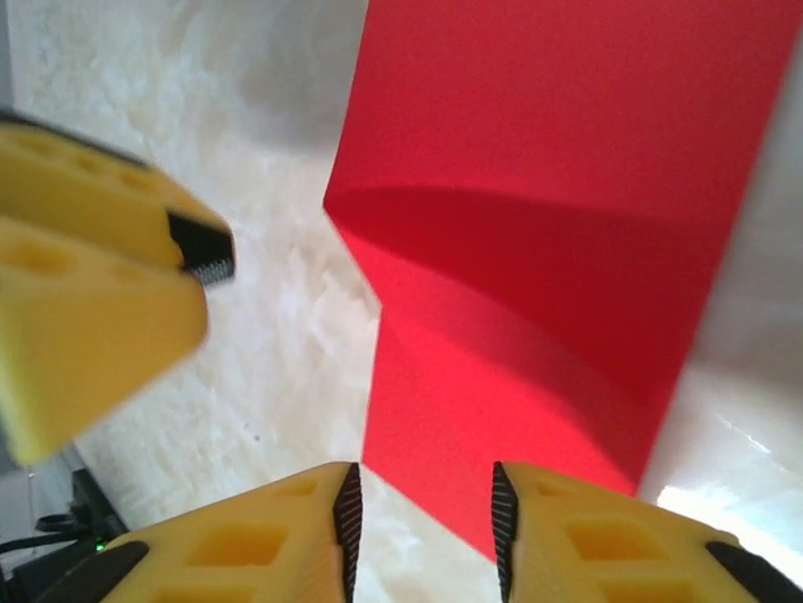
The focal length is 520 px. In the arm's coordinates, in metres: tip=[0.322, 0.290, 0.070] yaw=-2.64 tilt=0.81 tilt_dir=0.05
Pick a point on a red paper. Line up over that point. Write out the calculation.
Red paper: pixel (554, 126)
Going straight down, the gripper lands at: (578, 404)
Offset right in the picture ≈ -0.008 m
Offset up in the picture ≈ 0.071 m
Picture right, in the arm's axes = (cos(yaw), sin(yaw)) = (cos(-2.64), sin(-2.64)) = (-0.877, -0.481)
Picture up, in the arm's axes = (-sin(yaw), cos(yaw)) = (0.481, -0.877)
Move = offset right · picture right + offset up · picture up = -0.008 · (-0.877, -0.481) + 0.071 · (0.481, -0.877) = (0.041, -0.058) m
New position = tip + move = (0.322, 0.290) + (0.041, -0.058) = (0.363, 0.232) m
Length of the move = √(0.041² + (-0.058)²) = 0.071 m
Lined up before the move (within 0.02 m)? 0.071 ≥ 0.02, so no
